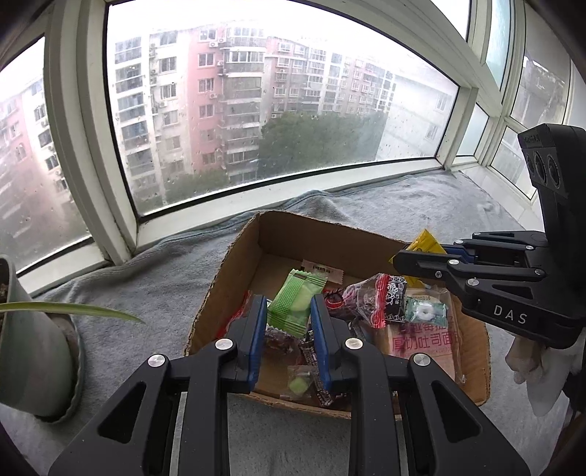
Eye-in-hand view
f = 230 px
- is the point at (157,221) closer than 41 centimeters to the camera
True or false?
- True.
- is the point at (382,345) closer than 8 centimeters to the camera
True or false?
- False.
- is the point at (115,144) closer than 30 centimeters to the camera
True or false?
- True.
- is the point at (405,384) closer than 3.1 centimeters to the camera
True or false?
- False.
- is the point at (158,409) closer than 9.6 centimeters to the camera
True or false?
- True.
